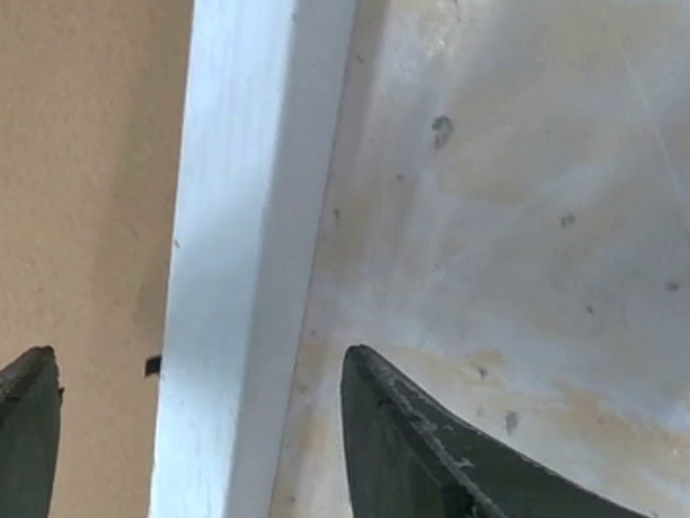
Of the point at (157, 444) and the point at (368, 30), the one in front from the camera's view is the point at (368, 30).
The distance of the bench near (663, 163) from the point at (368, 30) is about 0.052 metres.
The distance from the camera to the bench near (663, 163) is 0.139 metres.
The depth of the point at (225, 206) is 0.143 metres.
